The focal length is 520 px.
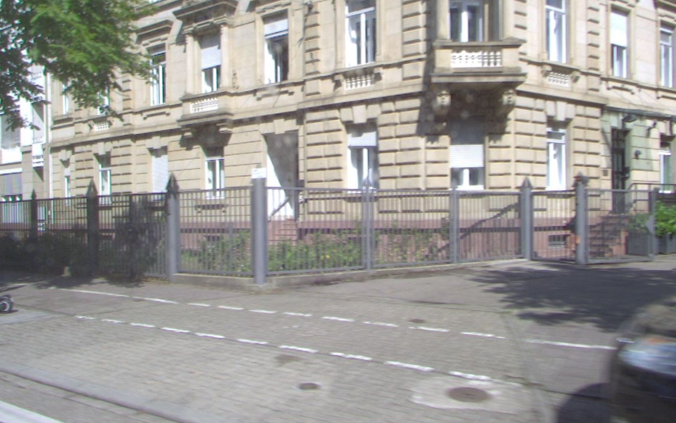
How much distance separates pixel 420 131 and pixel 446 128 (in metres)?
0.73

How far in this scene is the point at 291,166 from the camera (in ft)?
63.6

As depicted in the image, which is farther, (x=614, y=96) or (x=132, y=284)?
(x=614, y=96)

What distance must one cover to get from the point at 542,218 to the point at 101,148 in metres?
17.6

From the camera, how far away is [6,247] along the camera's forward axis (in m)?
15.5

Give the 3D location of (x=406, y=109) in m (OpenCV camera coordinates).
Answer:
(1.94, -2.76, 14.88)

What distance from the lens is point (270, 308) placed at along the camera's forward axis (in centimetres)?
846

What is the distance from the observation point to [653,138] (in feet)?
60.3

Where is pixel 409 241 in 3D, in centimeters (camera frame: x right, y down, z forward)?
(170, 70, 1252)

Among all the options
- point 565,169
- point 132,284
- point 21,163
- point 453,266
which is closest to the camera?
point 132,284

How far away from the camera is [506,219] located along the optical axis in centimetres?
1436

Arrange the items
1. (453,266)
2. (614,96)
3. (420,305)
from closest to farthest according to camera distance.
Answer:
1. (420,305)
2. (453,266)
3. (614,96)

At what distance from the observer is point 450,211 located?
14.6 m

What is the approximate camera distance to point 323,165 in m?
16.3

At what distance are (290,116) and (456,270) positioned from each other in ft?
25.0

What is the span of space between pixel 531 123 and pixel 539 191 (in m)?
1.88

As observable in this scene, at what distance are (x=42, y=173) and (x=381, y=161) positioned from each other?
18820mm

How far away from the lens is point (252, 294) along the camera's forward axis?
33.0 ft

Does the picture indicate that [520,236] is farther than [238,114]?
No

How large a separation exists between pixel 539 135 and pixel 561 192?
220cm

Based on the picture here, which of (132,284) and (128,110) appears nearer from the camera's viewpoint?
(132,284)

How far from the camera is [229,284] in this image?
34.5 feet

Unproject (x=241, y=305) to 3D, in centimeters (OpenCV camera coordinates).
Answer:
(-162, 152, 872)
